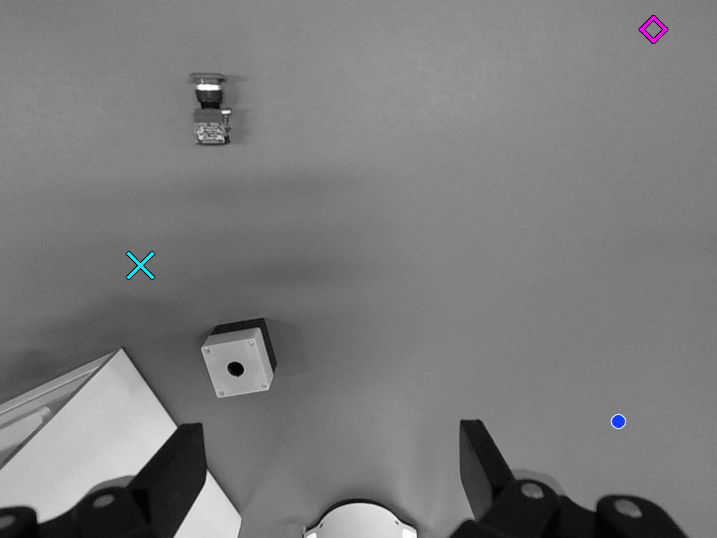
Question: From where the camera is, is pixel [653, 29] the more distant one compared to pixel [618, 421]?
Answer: nope

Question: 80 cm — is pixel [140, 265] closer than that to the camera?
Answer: yep

